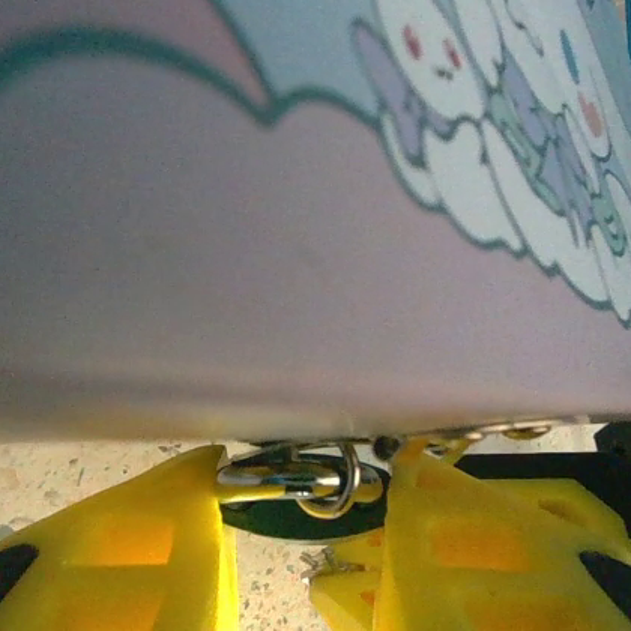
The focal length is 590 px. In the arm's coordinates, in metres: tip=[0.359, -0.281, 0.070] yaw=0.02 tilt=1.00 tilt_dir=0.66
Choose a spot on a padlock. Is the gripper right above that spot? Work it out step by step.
Padlock: at (286, 478)
Going straight down, the gripper lands at: (103, 432)
Offset right in the picture ≈ -0.013 m (measured in the arm's xy plane; from this camera angle, the point appears right of the landing spot)
Offset up in the picture ≈ 0.005 m (measured in the arm's xy plane; from this camera angle, the point appears below the landing spot)
Picture right, in the arm's axes = (cos(yaw), sin(yaw)) = (cos(0.02), sin(0.02)) = (1.000, 0.020)
Picture up, in the arm's axes = (-sin(yaw), cos(yaw)) = (-0.020, 1.000)
Move = offset right × picture right + offset up × picture up = -0.013 × (1.000, 0.020) + 0.005 × (-0.020, 1.000) = (-0.013, 0.005) m
Target = tip + move = (0.359, -0.281) + (-0.013, 0.005) = (0.346, -0.276) m
Length of the move = √((-0.013)² + 0.005²) = 0.014 m
Lined up (within 0.02 m)? 0.014 < 0.02, so yes
